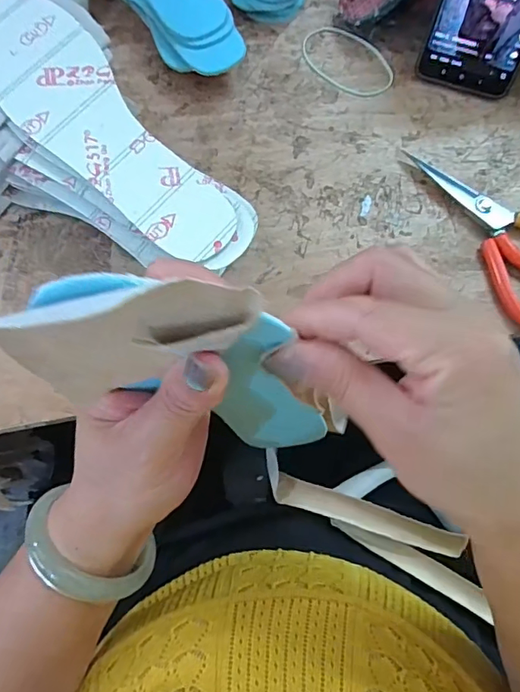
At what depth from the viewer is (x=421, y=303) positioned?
0.190m

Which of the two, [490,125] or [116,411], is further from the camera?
[490,125]

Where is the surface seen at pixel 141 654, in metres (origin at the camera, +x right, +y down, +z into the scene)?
(-0.068, 0.177, 0.282)

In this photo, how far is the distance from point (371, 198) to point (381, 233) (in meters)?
0.031

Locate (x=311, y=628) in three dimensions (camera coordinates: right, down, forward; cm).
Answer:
(2.9, 15.8, 27.6)

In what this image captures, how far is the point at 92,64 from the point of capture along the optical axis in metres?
0.326

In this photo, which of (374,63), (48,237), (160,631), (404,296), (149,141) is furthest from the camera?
(374,63)

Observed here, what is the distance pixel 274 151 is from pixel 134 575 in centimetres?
32.1

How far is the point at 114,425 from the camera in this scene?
0.203 m

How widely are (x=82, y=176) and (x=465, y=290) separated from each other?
27.5cm

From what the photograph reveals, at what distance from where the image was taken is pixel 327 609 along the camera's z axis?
0.286 m

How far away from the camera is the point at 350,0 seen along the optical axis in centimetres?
41.4

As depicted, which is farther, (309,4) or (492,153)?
(309,4)

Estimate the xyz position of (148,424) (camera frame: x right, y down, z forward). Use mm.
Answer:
(-44, 31, 197)

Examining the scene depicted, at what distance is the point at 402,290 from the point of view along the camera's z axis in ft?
0.632

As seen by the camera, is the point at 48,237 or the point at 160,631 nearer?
the point at 160,631

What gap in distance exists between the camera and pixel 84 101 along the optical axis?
32.1 cm

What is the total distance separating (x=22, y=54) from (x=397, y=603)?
16.87 inches

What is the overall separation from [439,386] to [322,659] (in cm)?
18.0

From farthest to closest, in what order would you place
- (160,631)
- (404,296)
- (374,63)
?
(374,63)
(160,631)
(404,296)

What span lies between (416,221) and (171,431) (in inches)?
10.68

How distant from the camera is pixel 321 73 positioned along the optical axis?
1.384 feet

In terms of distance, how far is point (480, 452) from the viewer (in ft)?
0.564
